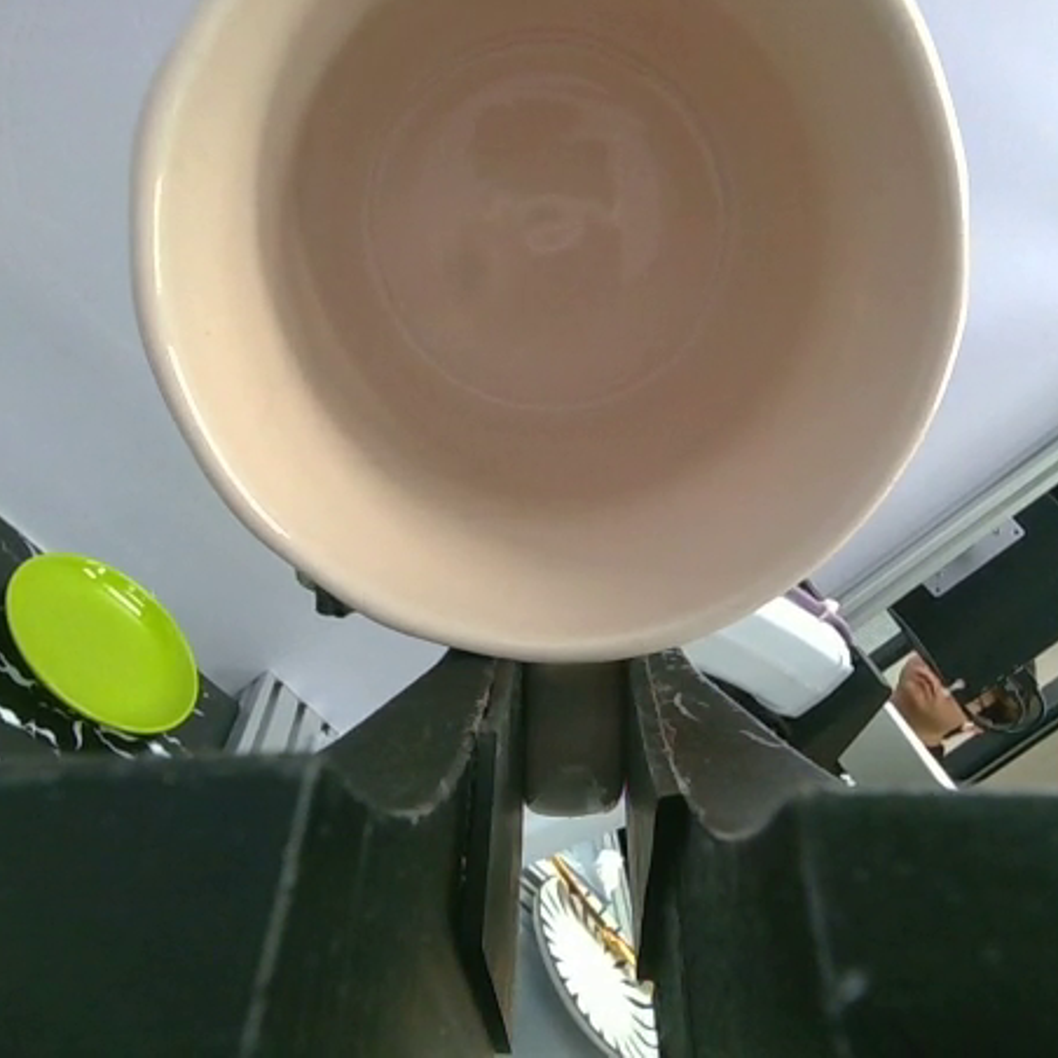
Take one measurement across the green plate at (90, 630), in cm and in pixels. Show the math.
Physical size ~ 15.1 cm
Opposite edges: (22, 564), (180, 721)
Apparent size = sqrt((180 - 22)**2 + (721 - 564)**2) = 223 px
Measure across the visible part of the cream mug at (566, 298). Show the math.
Physical size ~ 8.7 cm
Opposite edges: (139, 298), (963, 298)
Apparent size = 963 - 139 = 824 px
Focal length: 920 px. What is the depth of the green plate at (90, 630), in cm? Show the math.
Distance from the camera = focal length * physical size / apparent size = 920 * 15.1 / 223 = 62.3 cm
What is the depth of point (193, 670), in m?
0.684
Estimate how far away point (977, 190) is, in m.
0.724
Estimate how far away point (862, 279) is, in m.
0.110
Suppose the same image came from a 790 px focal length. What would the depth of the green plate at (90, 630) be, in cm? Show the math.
Distance from the camera = focal length * physical size / apparent size = 790 * 15.1 / 223 = 53.5 cm
